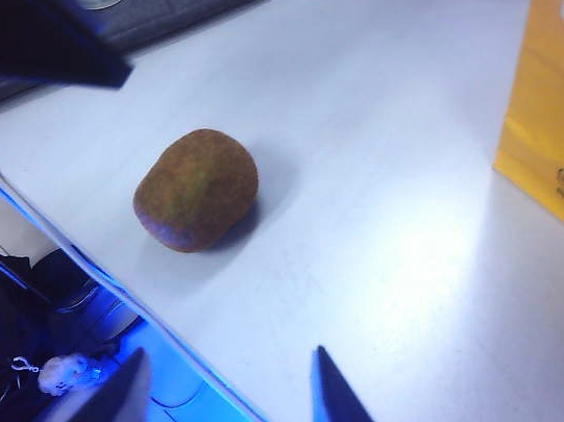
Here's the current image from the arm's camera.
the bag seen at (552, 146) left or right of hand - right
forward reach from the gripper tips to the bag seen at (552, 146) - 13.2 cm
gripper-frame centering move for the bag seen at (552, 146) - 13.2 cm to the right; 2.3 cm down
